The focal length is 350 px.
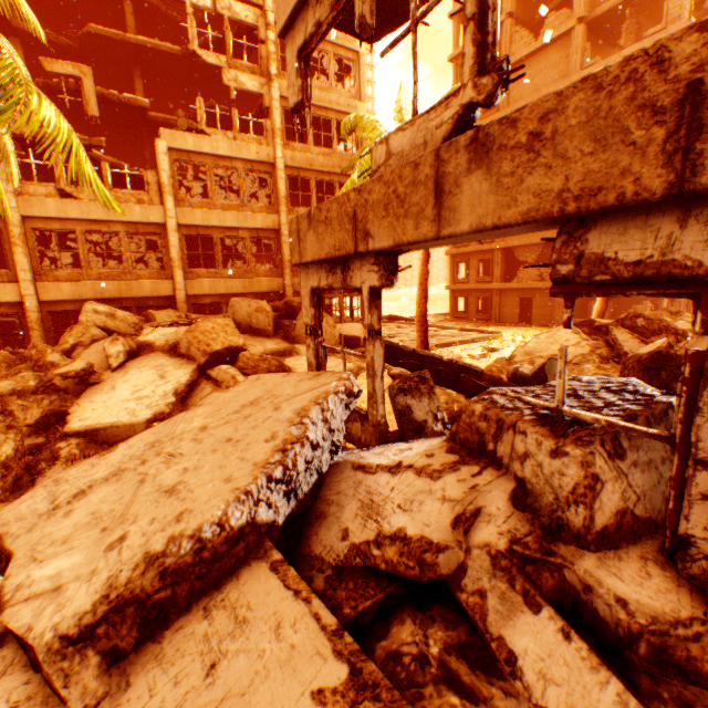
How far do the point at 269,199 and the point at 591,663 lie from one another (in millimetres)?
26951

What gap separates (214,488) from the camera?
8.16ft

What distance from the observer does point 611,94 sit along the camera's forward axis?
5.68 ft

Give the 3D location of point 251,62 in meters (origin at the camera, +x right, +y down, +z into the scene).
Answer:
(-6.94, -19.76, 24.00)

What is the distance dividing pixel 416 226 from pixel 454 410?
5410 mm

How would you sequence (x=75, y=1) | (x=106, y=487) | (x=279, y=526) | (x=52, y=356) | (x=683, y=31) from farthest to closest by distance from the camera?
1. (x=75, y=1)
2. (x=52, y=356)
3. (x=106, y=487)
4. (x=279, y=526)
5. (x=683, y=31)

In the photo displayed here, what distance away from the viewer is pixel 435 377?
5637 mm

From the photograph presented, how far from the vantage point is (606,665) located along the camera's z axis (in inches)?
65.9

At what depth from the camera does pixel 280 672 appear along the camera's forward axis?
1777 millimetres

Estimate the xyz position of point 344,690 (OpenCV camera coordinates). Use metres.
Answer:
(-0.05, 1.61, 1.70)

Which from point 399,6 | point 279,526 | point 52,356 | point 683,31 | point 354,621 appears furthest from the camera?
point 52,356

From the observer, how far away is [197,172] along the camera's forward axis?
27453mm

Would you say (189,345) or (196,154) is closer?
(189,345)

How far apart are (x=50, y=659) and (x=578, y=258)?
349 cm

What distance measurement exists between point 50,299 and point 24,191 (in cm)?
380

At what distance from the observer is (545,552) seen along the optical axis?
2086 mm

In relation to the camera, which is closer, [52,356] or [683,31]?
[683,31]

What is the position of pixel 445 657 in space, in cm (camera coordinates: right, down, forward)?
(52, 174, 202)

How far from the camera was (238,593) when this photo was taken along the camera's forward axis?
2102 millimetres

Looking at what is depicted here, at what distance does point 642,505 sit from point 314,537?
2.23m

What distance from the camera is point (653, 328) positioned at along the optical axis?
8.38 metres

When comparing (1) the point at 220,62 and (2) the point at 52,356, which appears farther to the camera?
(1) the point at 220,62

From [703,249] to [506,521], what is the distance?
180 cm
